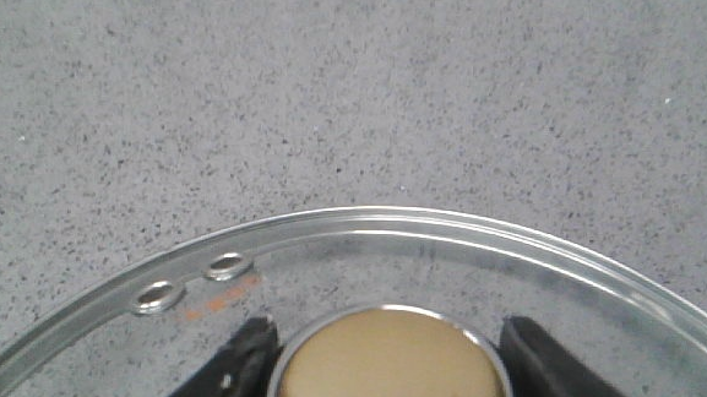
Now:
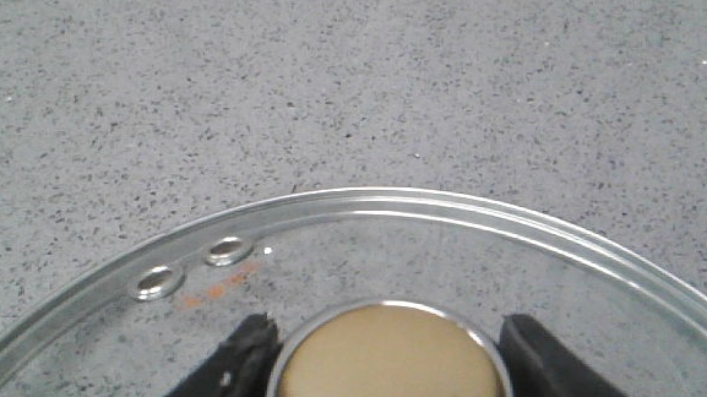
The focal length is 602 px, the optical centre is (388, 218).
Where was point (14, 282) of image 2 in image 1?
[29, 309]
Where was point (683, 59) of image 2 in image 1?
[647, 97]
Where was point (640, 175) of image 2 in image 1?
[606, 205]
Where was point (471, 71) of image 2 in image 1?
[452, 110]
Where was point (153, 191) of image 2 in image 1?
[158, 224]
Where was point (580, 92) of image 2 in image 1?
[552, 129]
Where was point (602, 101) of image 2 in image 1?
[572, 136]
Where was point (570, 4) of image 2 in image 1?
[543, 47]
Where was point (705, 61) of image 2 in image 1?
[667, 100]
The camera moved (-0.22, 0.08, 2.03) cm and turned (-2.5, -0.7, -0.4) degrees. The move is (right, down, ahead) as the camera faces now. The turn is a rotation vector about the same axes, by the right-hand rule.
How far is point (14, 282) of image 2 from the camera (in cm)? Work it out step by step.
In image 1: (29, 309)
Lens distortion: small
Corrected for the turn = (29, 309) rotated by (2.5, 0.7, 0.4) degrees = (40, 279)
Parallax in x = 40 - 14 = 26 px
Pixels from centre = 40 - 388 = -348 px
Depth = (focal length * move right - pixels from centre * move ahead) / parallax = (602 * (-0.22) - (-348) * 2.03) / 26 = (-132.44 - (-706.44)) / 26 = 574 / 26 = 22.1 cm
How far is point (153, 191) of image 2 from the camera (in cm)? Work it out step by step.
In image 1: (158, 224)
Lens distortion: small
Corrected for the turn = (158, 224) rotated by (2.5, 0.7, 0.4) degrees = (166, 196)
Parallax in x = 166 - 153 = 13 px
Pixels from centre = 166 - 388 = -222 px
Depth = (focal length * move right - pixels from centre * move ahead) / parallax = (602 * (-0.22) - (-222) * 2.03) / 13 = (-132.44 - (-450.66)) / 13 = 318.22 / 13 = 24.5 cm
